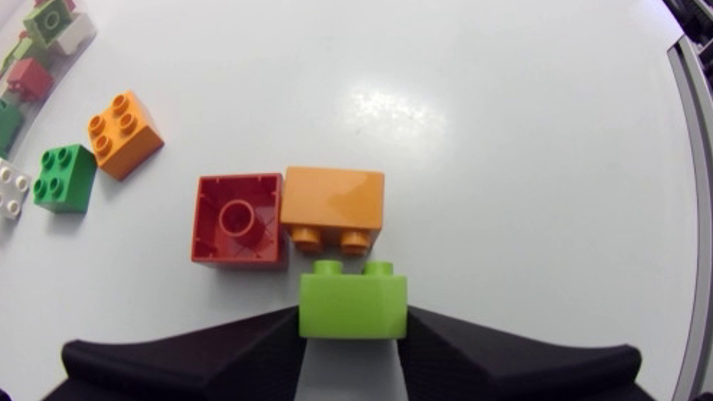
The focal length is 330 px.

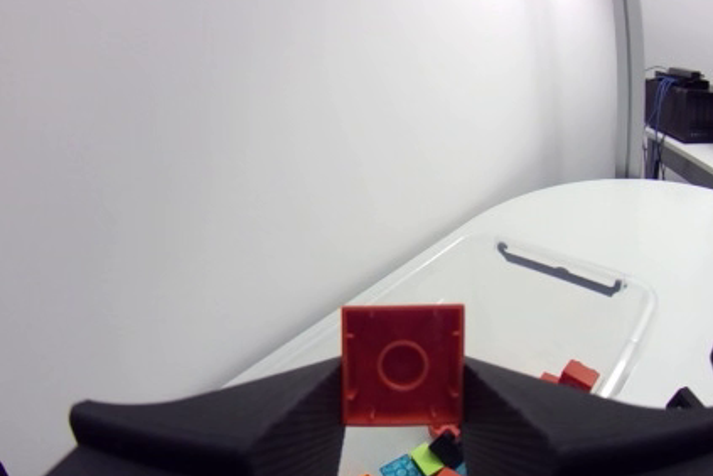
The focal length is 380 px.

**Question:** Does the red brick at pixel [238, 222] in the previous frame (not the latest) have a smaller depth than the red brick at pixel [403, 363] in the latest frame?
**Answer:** No.

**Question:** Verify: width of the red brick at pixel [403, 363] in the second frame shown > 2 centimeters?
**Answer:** Yes.

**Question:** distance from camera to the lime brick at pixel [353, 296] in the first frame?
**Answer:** ~9.5 centimeters.

